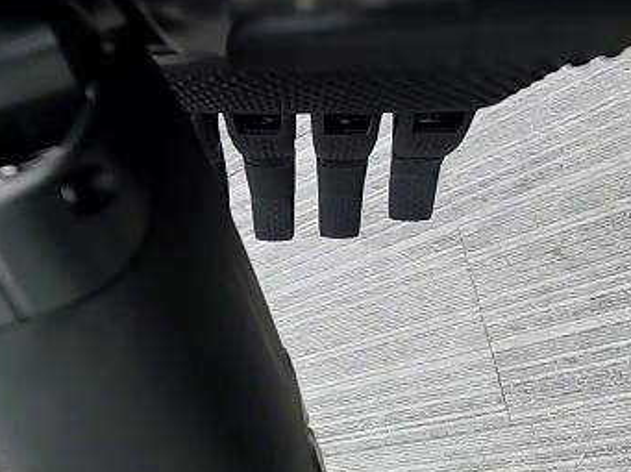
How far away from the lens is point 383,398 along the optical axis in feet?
2.338

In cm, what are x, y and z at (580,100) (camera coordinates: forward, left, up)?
(64.4, -30.1, 15.3)

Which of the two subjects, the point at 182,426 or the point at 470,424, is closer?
the point at 182,426

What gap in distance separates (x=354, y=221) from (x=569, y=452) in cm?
52.3

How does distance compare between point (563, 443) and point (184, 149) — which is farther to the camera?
point (563, 443)

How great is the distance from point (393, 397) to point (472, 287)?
6.82 inches

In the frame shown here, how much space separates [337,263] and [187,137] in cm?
74.9

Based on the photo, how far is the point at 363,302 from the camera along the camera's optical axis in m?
0.762

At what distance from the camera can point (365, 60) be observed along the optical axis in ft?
0.206

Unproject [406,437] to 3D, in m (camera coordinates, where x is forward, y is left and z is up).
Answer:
(0.685, -0.112, -0.252)

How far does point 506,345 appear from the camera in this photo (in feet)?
2.086

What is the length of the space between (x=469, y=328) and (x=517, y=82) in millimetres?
626

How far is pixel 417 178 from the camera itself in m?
0.150

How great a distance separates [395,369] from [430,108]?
0.660m

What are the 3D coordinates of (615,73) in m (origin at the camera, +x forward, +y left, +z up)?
(0.628, -0.331, 0.179)

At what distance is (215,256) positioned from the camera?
5.8 cm

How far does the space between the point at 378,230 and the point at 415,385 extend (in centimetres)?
21.5

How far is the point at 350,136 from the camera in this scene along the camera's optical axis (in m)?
0.130

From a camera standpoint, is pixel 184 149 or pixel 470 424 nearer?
pixel 184 149

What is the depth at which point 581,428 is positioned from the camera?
0.573m

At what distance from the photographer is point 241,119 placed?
0.373 ft
